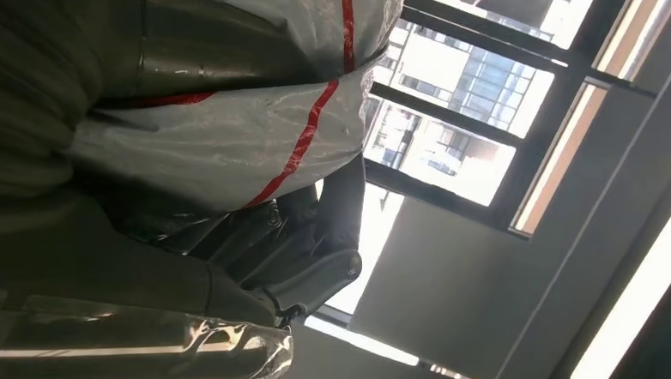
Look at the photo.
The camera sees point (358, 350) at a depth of 1.9 m.
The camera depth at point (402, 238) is 1.9 m.
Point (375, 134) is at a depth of 2.2 m.
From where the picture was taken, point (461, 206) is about 2.0 m away.
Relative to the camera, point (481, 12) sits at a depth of 2.1 m.
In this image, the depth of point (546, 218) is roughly 1.9 m.
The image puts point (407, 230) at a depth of 1.9 m.
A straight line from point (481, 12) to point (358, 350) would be 2.0 m long.
